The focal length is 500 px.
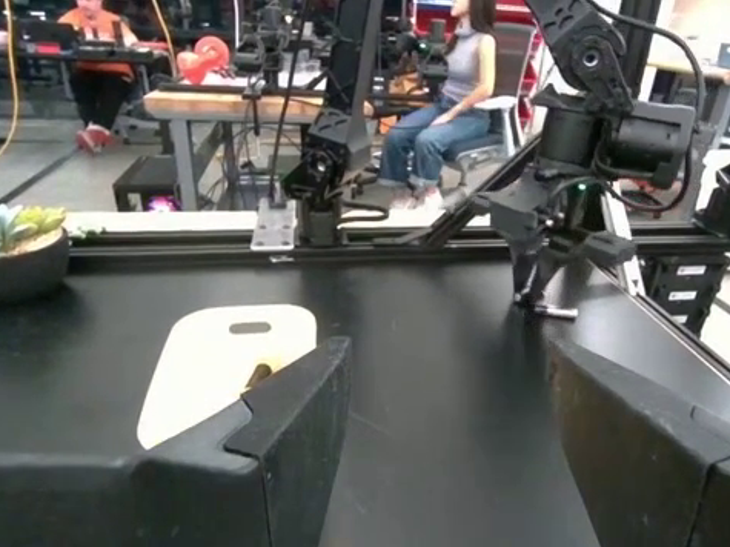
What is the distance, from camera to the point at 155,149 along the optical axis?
4.171 metres

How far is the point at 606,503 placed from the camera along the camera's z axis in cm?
7.9

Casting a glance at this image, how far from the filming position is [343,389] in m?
0.094

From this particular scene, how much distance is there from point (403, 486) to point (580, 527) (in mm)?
114

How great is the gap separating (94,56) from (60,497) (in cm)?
414.4

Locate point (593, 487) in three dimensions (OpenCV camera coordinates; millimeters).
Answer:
(40, 37, 83)

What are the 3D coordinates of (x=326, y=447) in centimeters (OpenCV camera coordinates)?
(-0.6, 3.0, 8.5)

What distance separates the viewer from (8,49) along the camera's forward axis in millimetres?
3480

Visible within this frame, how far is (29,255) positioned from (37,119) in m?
4.927

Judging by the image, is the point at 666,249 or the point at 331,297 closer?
the point at 331,297

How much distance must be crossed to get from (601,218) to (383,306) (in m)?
0.336

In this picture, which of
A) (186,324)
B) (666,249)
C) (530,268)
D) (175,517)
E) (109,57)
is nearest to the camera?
(175,517)

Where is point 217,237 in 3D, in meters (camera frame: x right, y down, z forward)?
(-0.191, -0.047, 0.669)

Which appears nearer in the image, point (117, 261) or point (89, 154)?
point (117, 261)

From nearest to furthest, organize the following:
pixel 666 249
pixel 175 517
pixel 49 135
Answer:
pixel 175 517 → pixel 666 249 → pixel 49 135

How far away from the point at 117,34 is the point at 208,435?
14.129 ft

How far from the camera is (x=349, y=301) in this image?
0.547 meters

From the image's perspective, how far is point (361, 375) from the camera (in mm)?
434

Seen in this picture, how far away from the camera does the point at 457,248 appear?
0.661 metres

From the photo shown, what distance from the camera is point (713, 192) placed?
0.717 meters

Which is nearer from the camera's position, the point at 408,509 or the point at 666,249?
the point at 408,509

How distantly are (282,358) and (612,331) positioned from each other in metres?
0.343

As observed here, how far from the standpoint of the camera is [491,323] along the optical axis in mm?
514
